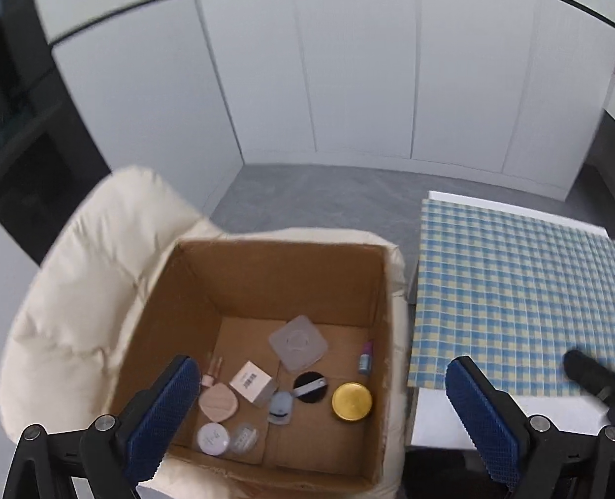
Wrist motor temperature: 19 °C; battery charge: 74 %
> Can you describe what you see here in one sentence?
An open cardboard box holding small cosmetic-looking items sits on a puffy cream-coloured seat, beside a surface with a blue and yellow checked cloth, with my gripper's fingers in the foreground.
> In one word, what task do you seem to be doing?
Sorting
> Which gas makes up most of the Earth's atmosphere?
Nitrogen
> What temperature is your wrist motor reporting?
19 °C
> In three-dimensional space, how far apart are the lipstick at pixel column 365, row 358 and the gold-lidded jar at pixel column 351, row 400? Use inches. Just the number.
4
